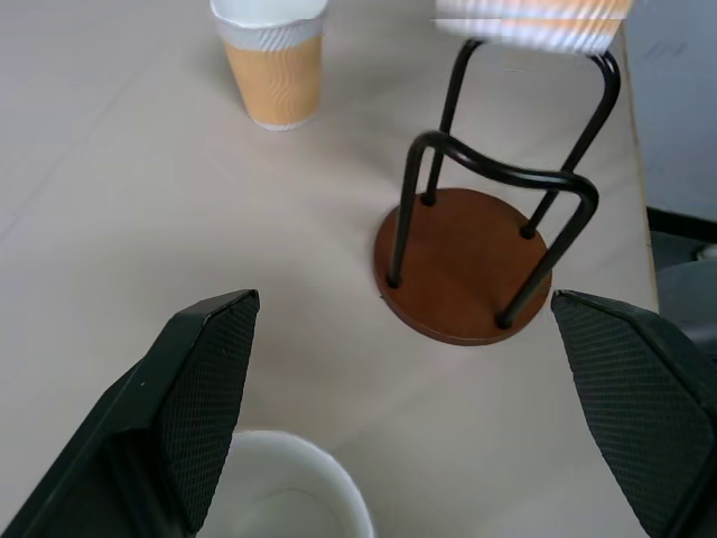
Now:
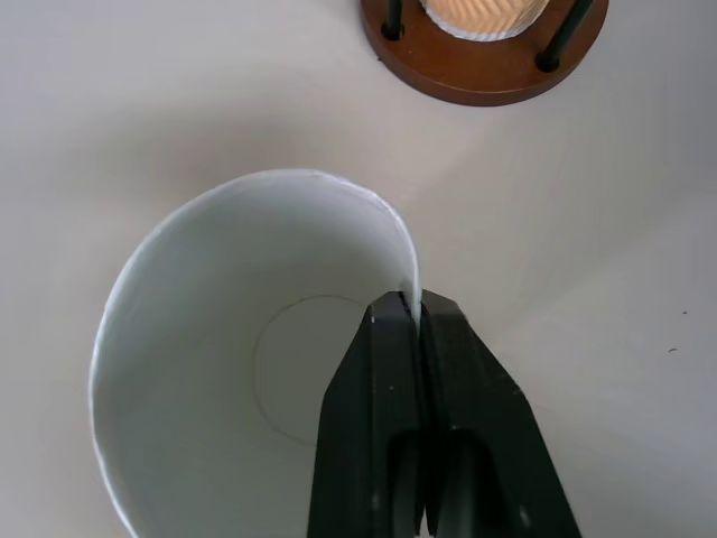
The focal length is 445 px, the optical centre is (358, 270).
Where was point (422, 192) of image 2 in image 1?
[398, 406]
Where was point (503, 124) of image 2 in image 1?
[466, 362]
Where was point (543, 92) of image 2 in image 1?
[499, 342]
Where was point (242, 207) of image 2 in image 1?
[267, 436]
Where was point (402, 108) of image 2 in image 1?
[392, 336]
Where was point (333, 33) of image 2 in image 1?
[351, 272]
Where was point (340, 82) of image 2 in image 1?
[349, 309]
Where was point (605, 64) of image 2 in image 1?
[547, 328]
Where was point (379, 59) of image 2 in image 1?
[381, 297]
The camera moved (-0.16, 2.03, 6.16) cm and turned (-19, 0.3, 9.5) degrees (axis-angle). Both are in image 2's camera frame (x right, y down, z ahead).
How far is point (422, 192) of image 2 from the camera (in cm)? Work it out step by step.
Same point in image 1: (398, 406)
Lens distortion: small
Corrected for the turn = (398, 406) rotated by (19, -0.3, -9.5) degrees = (403, 247)
Disparity in y = 247 - 192 = 55 px
Pixels from centre = 247 - 270 = -23 px
Depth = (focal length * move down - pixels from centre * move ahead) / disparity = (445 * 2.03 - (-23) * 6.16) / 55 = (903.35 - (-141.68)) / 55 = 1045.03 / 55 = 19.0 cm
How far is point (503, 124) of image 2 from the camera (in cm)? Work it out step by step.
Same point in image 1: (466, 362)
Lens distortion: small
Corrected for the turn = (466, 362) rotated by (19, -0.3, -9.5) degrees = (464, 195)
Disparity in y = 195 - 124 = 71 px
Pixels from centre = 195 - 270 = -75 px
Depth = (focal length * move down - pixels from centre * move ahead) / disparity = (445 * 2.03 - (-75) * 6.16) / 71 = (903.35 - (-462)) / 71 = 1365.35 / 71 = 19.2 cm
